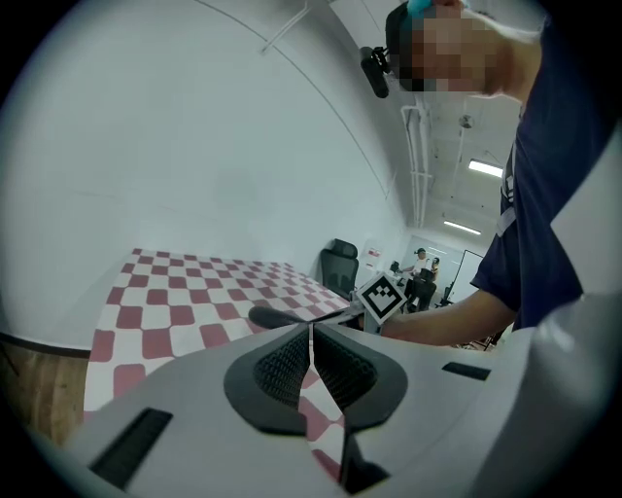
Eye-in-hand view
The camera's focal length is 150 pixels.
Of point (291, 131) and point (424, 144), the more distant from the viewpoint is point (424, 144).
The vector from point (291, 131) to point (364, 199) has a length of 1.30 meters.
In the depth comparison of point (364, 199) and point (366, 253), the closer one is point (364, 199).
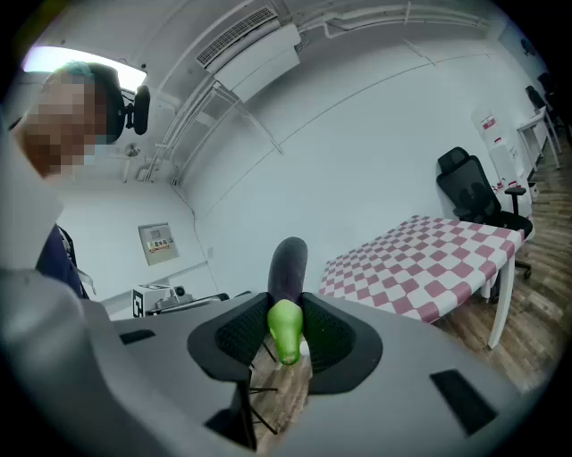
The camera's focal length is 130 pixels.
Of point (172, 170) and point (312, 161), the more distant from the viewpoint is point (172, 170).
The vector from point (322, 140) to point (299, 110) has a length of 0.48 meters.
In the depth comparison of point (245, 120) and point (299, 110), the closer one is point (299, 110).
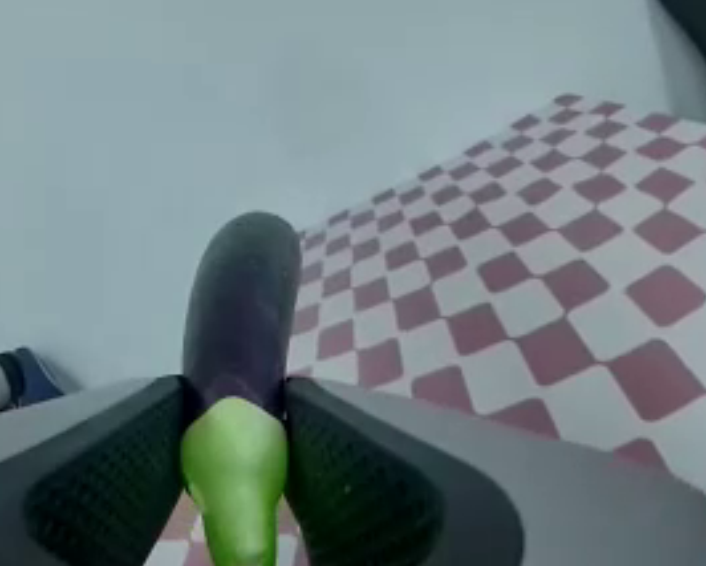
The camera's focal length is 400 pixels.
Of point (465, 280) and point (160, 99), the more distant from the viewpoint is point (160, 99).
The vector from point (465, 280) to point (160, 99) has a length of 0.91 meters.
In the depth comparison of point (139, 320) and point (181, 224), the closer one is point (181, 224).
